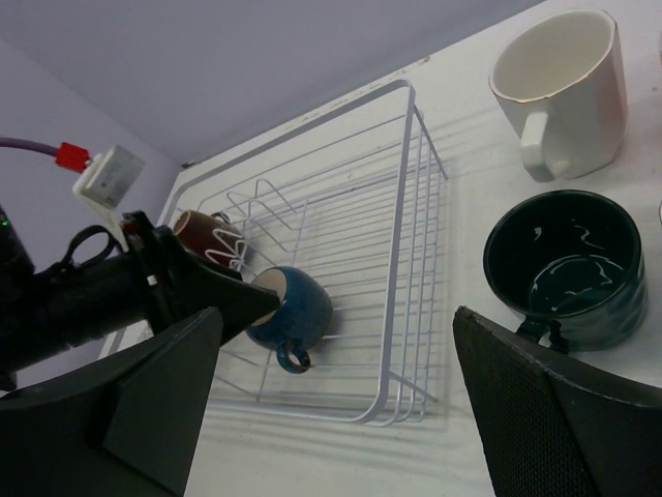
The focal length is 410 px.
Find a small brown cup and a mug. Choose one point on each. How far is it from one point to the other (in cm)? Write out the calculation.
Small brown cup: at (210, 237), depth ≈ 54.8 cm
Mug: at (564, 52), depth ≈ 30.9 cm
Difference in the image plane ≈ 37.1 cm
Depth difference = 54.8 - 30.9 = 23.9 cm
Straight-line distance = √(difference in the image plane² + depth difference²) = √(37.1² + 23.9²) = 44.1 cm
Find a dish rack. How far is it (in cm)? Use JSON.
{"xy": [341, 202], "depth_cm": 53.6}
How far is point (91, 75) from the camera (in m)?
0.79
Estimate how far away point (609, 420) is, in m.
0.06
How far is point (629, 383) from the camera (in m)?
0.08
